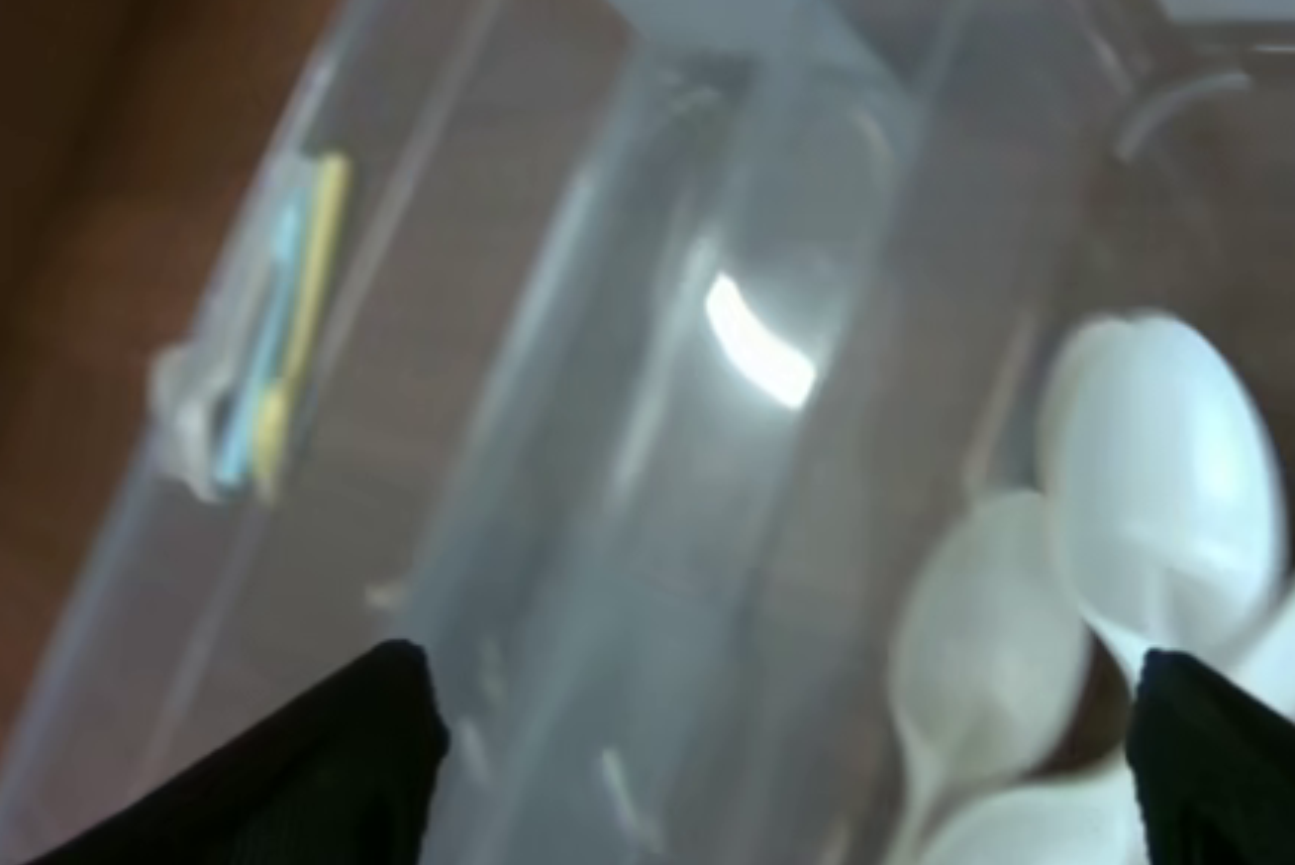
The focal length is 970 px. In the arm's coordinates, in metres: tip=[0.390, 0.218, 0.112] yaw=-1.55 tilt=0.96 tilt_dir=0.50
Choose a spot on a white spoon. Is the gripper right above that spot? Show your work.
White spoon: at (987, 667)
Where the gripper would land: (1104, 711)
Offset right in the image ≈ -0.021 m
Offset up in the image ≈ 0.008 m
Image right, in the arm's axes = (cos(yaw), sin(yaw)) = (cos(-1.55), sin(-1.55)) = (0.021, -1.000)
Image up, in the arm's axes = (-sin(yaw), cos(yaw)) = (1.000, 0.021)
Move = offset right · image right + offset up · image up = -0.021 · (0.021, -1.000) + 0.008 · (1.000, 0.021) = (0.008, 0.021) m
Target = tip + move = (0.390, 0.218) + (0.008, 0.021) = (0.398, 0.239) m
Distance to move = √(0.008² + 0.021²) = 0.022 m
Lined up (within 0.02 m)? 0.022 ≥ 0.02, so no
